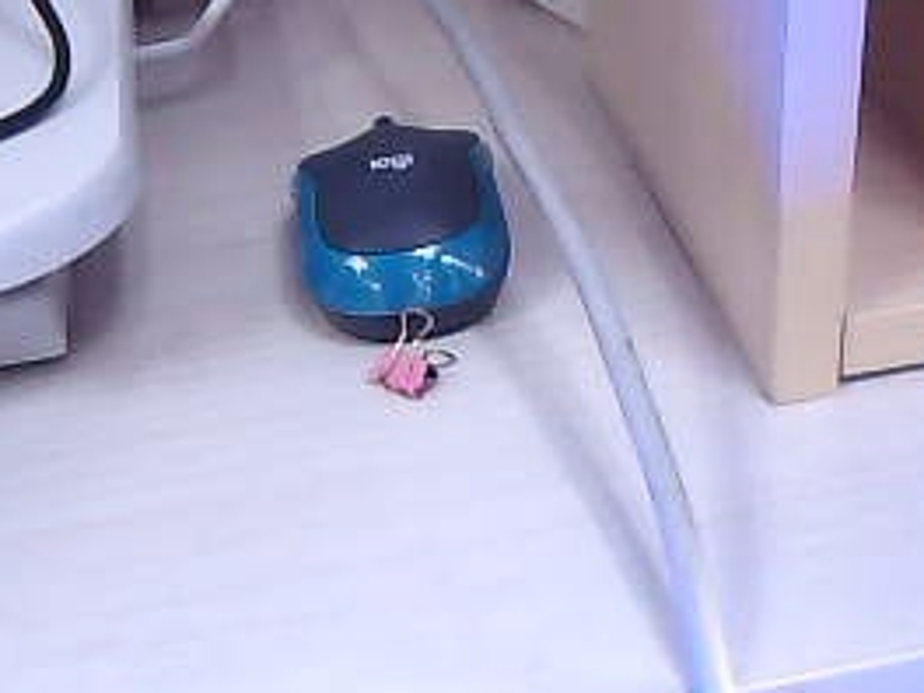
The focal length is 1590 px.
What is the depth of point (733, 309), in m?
0.39
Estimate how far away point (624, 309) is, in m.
0.41
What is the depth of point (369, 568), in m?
0.34
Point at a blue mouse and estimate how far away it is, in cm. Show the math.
Pixel: (400, 215)
Edge pixels: (302, 241), (503, 214)
Size in the image = √((503 − 302)² + (241 − 214)²) = 203 px
Actual size ≈ 5.3 cm
Distance = focal length × actual size ÷ size in the image = 1590 × 5.3 ÷ 203 = 41.5 cm
